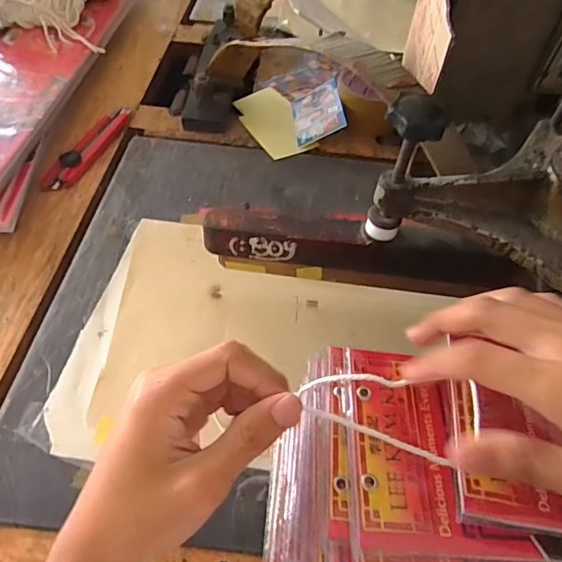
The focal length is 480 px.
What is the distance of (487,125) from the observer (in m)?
0.553

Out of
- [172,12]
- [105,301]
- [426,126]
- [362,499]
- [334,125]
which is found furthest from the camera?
[172,12]

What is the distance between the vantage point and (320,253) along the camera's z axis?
35.1cm

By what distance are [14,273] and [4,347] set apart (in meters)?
0.075

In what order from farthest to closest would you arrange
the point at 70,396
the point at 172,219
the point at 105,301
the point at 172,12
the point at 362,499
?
the point at 172,12 → the point at 172,219 → the point at 105,301 → the point at 70,396 → the point at 362,499

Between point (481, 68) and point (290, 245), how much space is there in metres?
0.341

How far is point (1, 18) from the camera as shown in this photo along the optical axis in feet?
1.868

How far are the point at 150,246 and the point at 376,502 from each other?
298 mm

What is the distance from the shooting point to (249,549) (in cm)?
30.0

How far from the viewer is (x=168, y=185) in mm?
493

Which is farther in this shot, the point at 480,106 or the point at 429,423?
the point at 480,106

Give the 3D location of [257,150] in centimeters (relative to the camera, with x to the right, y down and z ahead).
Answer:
(-2.7, -14.7, 54.1)

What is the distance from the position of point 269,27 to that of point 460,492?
27.19 inches

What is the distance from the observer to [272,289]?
16.50 inches

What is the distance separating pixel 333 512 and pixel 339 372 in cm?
7.5

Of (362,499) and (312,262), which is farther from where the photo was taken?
(312,262)

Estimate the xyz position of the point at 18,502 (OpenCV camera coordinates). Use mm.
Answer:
(-165, 139, 306)

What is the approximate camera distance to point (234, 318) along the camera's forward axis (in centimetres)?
39.5

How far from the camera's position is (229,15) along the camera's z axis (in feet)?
2.142

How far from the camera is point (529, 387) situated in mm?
209

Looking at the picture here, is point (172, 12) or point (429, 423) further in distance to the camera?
point (172, 12)

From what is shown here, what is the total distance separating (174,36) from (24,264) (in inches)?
17.14

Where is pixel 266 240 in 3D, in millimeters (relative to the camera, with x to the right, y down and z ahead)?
(-11, -30, 348)
